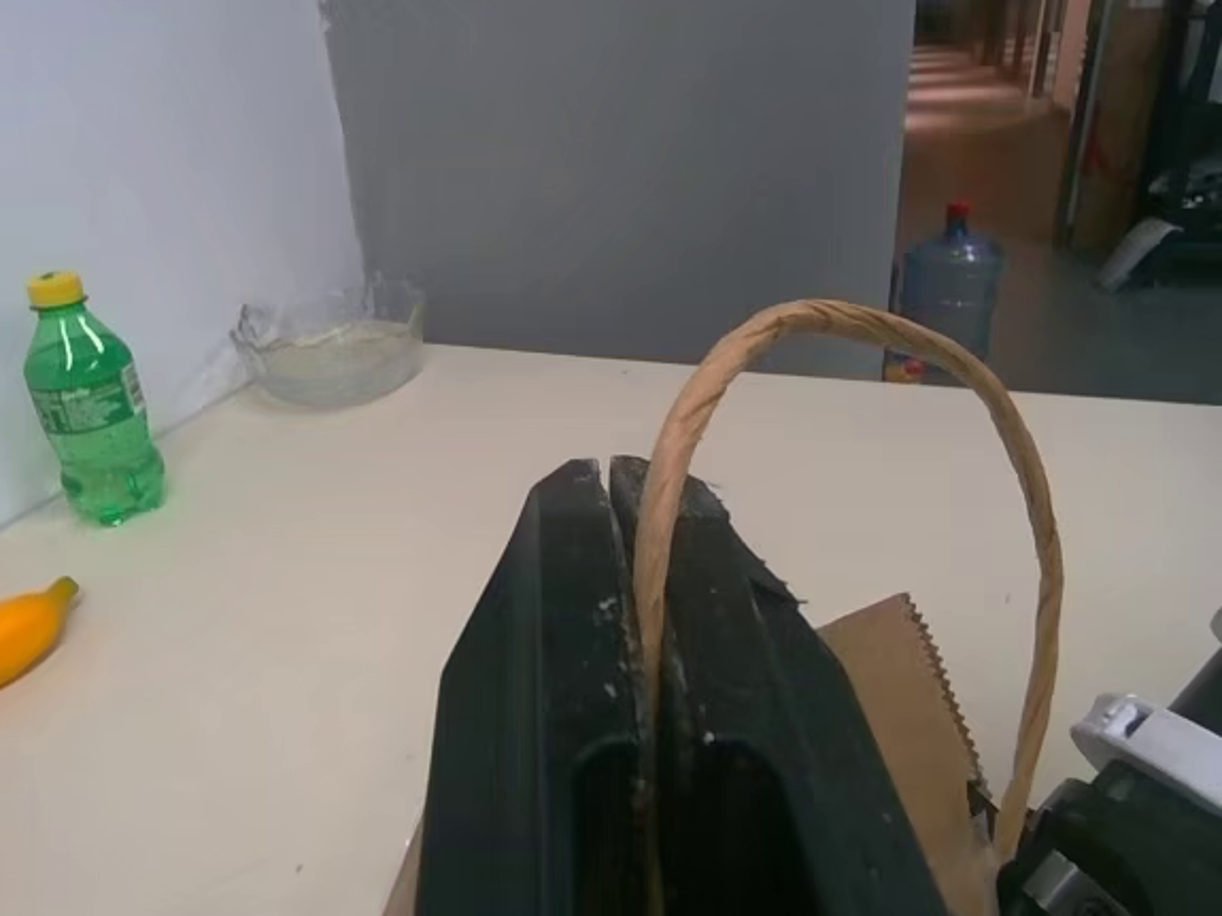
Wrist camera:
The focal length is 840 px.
Question: Looking at this picture, how long is the bottle at (81,372) in m? Just the number.
Answer: 0.163

Question: Need depth of the bottle at (81,372) from the camera. I need it in m. Just the number.
Answer: 0.498

